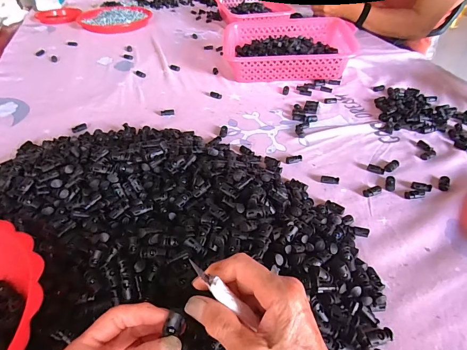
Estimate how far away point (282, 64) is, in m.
0.768
